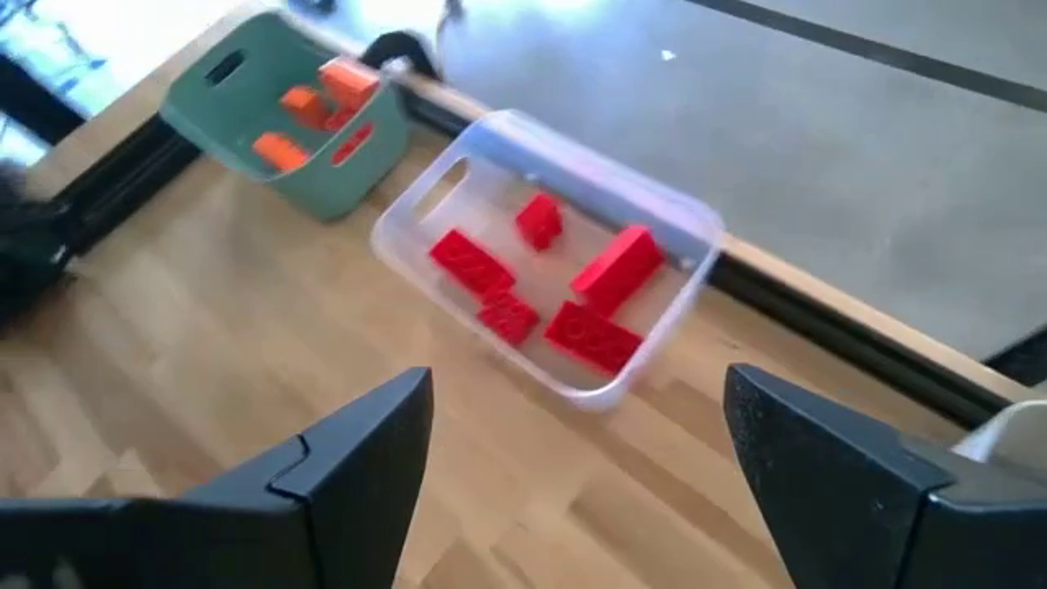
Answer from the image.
The estimate for the length of the red block at pixel (583, 334) is 5.5 cm.
Between the green bin and the red block at pixel (583, 334), the one lying at greater depth is the green bin.
The real width of the red block at pixel (583, 334) is roughly 3.0 cm.
